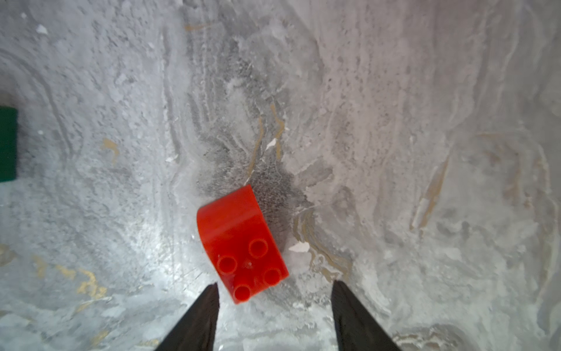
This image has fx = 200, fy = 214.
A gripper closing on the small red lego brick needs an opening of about 3.0 cm.
